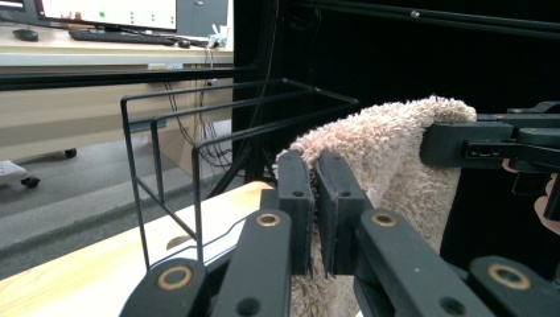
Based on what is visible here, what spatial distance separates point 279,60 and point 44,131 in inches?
40.29

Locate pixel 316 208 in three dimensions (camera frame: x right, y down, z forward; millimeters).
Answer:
(12, 16, 94)

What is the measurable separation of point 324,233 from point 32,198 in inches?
68.96

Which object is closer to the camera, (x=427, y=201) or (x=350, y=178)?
(x=350, y=178)

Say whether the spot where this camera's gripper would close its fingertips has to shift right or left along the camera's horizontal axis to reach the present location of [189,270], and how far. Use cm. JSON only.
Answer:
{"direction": "left", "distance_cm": 2.9}

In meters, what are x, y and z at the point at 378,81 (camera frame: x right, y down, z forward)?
(0.406, -0.314, 1.165)

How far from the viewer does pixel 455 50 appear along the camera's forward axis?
939 mm

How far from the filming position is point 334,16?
1.216 m

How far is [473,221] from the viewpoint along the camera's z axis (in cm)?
101.7

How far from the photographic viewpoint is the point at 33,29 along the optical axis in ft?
4.037

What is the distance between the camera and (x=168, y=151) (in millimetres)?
1842

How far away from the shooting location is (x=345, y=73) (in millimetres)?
1266

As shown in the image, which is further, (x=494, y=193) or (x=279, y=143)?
(x=279, y=143)

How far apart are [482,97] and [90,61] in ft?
4.636

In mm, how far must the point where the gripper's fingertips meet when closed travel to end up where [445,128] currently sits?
84

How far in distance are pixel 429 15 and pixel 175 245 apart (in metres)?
0.994

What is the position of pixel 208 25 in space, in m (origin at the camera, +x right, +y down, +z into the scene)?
(-1.061, -1.978, 4.256)

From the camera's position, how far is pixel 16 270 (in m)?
1.025

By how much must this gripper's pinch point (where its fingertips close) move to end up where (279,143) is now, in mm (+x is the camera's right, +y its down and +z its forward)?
(-9, -89, 1491)

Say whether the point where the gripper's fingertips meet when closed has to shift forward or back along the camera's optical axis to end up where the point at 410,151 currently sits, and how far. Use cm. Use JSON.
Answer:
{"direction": "forward", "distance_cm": 4.3}

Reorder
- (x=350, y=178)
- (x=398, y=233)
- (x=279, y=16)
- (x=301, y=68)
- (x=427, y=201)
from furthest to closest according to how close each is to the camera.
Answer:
(x=301, y=68), (x=279, y=16), (x=427, y=201), (x=350, y=178), (x=398, y=233)

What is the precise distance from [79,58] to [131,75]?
11.95 inches

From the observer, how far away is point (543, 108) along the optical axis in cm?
17.3

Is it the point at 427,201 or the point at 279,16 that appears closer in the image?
the point at 427,201

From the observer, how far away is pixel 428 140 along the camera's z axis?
0.498ft

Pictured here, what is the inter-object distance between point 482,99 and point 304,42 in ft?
2.510

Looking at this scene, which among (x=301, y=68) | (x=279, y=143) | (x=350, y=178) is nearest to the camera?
(x=350, y=178)
